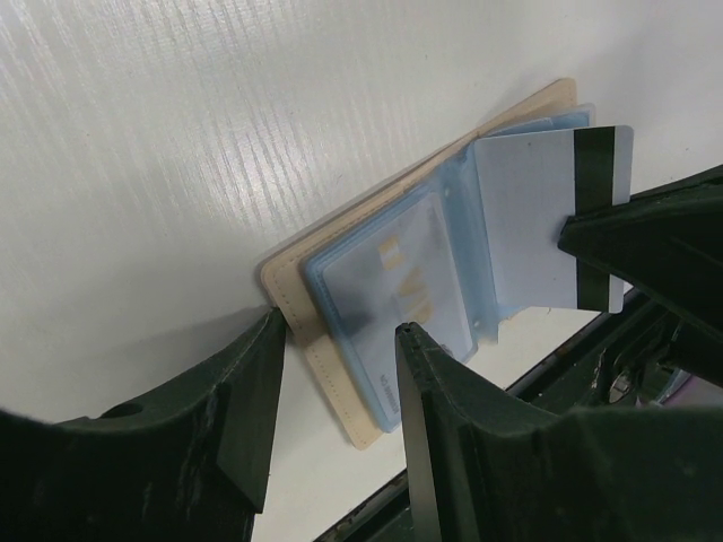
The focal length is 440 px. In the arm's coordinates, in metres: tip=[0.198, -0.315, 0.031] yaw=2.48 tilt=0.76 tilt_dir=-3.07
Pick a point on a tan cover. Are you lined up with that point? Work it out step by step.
Tan cover: at (282, 277)
Where the gripper would land, going straight down: (328, 319)
Error right in the picture ≈ -0.015 m
Error up in the picture ≈ 0.019 m
Picture right, in the arm's axes = (cos(yaw), sin(yaw)) = (cos(2.48), sin(2.48)) = (-0.789, 0.614)
Picture up, in the arm's axes = (-sin(yaw), cos(yaw)) = (-0.614, -0.789)
Move = error right × picture right + error up × picture up = -0.015 × (-0.789, 0.614) + 0.019 × (-0.614, -0.789) = (0.000, -0.024) m
Target = tip + move = (0.198, -0.315) + (0.000, -0.024) = (0.198, -0.339) m
Distance to move = √(0.000² + (-0.024)²) = 0.024 m
Lined up (within 0.02 m)? 0.024 ≥ 0.02, so no
